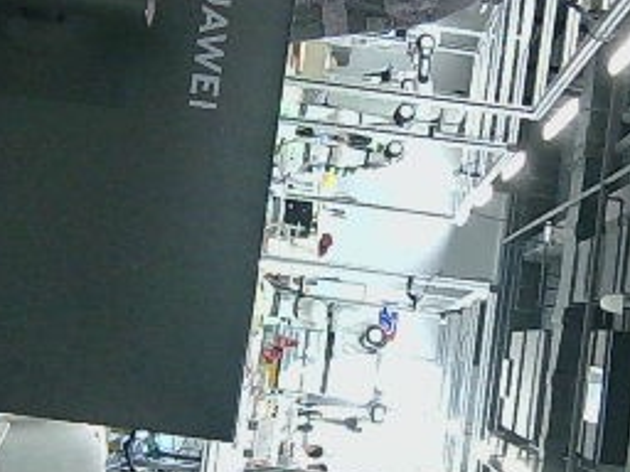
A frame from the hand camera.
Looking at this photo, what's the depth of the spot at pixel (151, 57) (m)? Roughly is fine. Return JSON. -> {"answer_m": 0.75}
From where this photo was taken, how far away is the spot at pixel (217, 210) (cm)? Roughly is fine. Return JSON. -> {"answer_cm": 74}
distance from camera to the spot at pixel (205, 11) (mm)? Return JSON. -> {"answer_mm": 752}
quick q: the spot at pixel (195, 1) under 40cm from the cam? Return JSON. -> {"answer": false}
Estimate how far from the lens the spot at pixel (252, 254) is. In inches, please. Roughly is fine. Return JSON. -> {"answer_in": 29}
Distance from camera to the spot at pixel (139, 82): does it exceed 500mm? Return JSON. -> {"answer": true}
